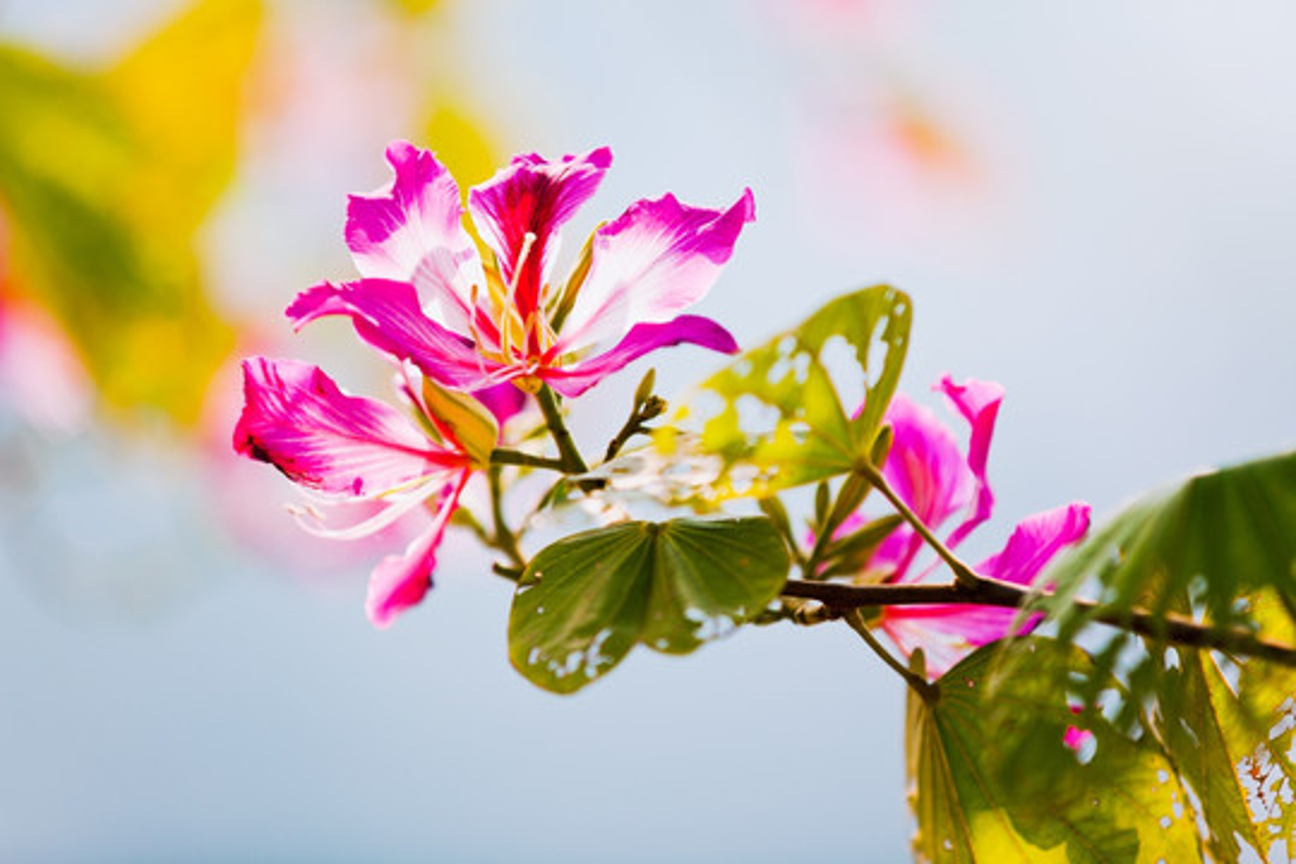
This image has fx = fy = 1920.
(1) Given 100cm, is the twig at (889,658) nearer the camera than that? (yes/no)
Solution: yes
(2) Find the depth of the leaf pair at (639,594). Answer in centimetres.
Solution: It's 41.4cm away.
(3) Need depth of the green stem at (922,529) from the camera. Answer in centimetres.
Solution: 42.8cm, roughly.
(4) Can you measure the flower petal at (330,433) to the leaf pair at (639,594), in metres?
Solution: Best guess: 0.094m.
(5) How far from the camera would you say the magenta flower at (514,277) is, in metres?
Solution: 0.456m.
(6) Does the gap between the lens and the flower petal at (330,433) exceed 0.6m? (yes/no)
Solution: no
